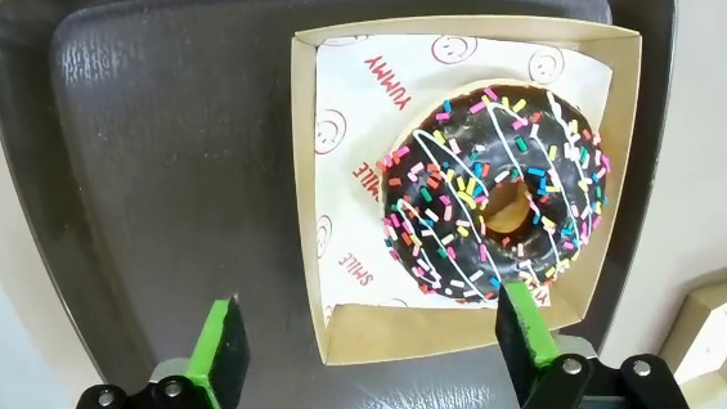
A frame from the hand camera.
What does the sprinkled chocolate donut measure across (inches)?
The sprinkled chocolate donut measures 3.6 in across.
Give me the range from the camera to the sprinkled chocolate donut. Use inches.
The distance between the camera and the sprinkled chocolate donut comes out to 6.3 in.
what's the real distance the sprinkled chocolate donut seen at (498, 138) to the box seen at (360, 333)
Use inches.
Measured in 3D, the distance from the sprinkled chocolate donut seen at (498, 138) to the box seen at (360, 333) is 4.4 in.
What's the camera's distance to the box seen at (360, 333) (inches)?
The box seen at (360, 333) sits 8.1 in from the camera.
